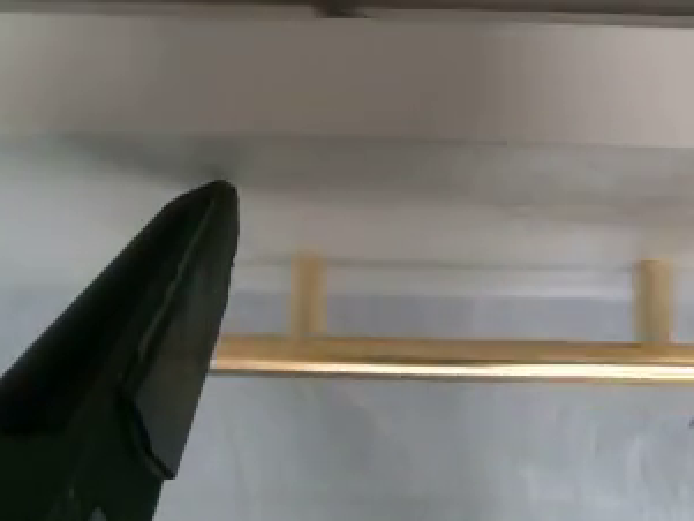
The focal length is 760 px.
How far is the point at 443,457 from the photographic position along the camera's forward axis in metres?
0.26

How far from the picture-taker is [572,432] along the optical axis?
259 millimetres

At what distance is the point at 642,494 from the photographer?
0.25m

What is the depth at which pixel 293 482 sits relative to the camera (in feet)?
0.87

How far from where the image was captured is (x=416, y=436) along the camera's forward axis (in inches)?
10.35

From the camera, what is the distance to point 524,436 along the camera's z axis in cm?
26.0
